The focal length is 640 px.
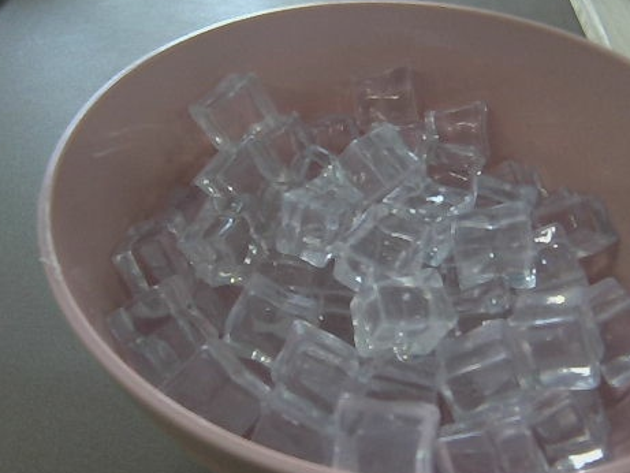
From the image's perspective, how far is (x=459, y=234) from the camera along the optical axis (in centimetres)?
22.5

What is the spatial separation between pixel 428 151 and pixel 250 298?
0.315 ft

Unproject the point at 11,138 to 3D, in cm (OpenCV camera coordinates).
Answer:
(-16.6, -5.4, 34.8)

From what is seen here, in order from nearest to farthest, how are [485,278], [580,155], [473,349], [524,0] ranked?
1. [473,349]
2. [485,278]
3. [580,155]
4. [524,0]

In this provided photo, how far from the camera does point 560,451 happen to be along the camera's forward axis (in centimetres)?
17.2

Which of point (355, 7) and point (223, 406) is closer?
point (223, 406)

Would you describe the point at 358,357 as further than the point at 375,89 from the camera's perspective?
No

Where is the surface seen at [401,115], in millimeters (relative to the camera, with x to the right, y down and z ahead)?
(34, -48, 253)

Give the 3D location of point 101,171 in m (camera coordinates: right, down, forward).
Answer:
(-0.066, -0.020, 0.198)

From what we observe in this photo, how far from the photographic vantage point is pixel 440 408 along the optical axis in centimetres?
18.2

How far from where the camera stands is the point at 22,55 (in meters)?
0.413

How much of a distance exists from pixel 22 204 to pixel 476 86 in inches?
8.59

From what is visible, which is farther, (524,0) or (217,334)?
(524,0)

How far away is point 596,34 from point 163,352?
36.3 centimetres

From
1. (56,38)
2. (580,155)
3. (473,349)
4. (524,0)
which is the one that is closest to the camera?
(473,349)

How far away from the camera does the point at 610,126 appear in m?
0.228

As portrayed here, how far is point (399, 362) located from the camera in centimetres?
19.3

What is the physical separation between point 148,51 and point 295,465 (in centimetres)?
36.3

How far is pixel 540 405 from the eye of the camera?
0.178 metres

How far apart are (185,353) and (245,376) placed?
21 millimetres

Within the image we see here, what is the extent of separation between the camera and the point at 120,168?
0.206m

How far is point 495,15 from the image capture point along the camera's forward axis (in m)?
0.242

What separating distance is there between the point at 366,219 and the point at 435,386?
0.213ft
